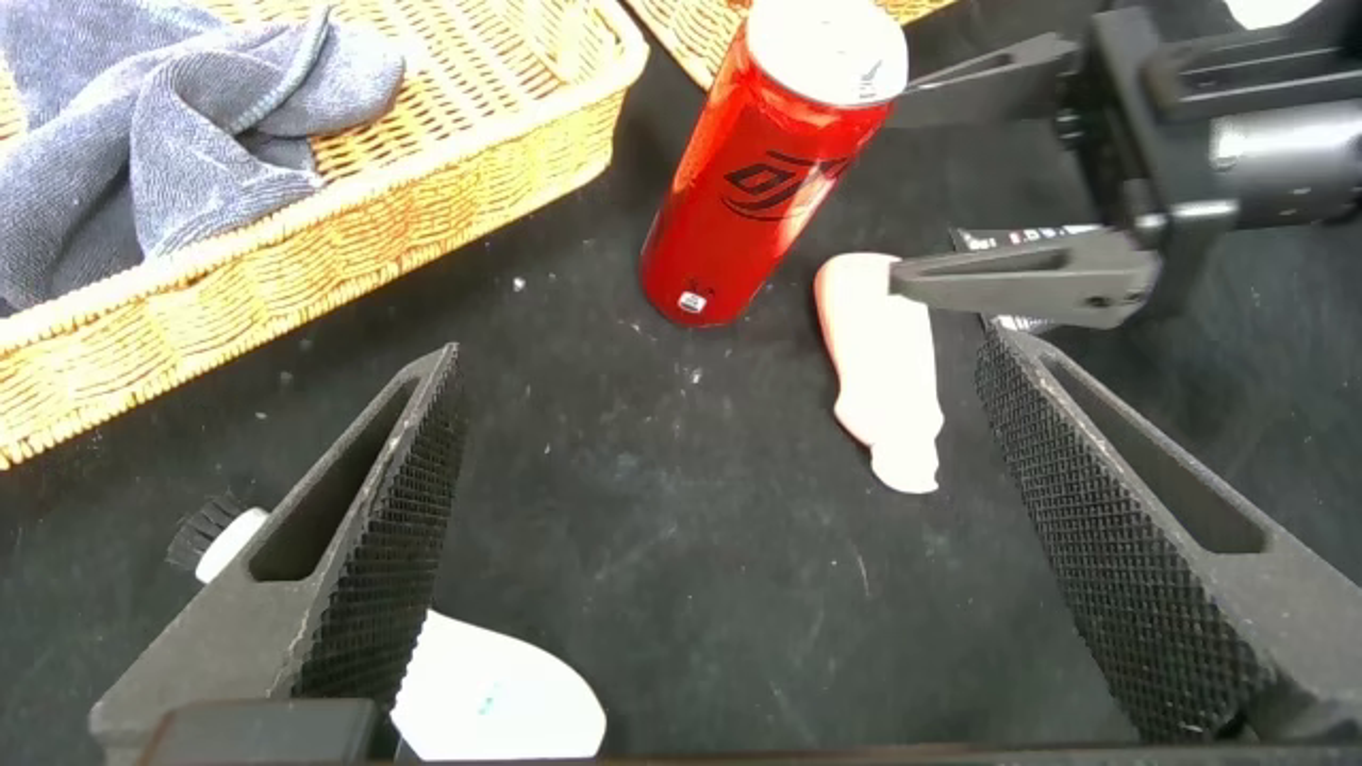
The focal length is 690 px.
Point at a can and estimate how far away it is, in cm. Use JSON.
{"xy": [811, 81], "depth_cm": 20.3}
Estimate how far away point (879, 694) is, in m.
0.278
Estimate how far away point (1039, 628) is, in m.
0.310
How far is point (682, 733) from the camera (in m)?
0.252
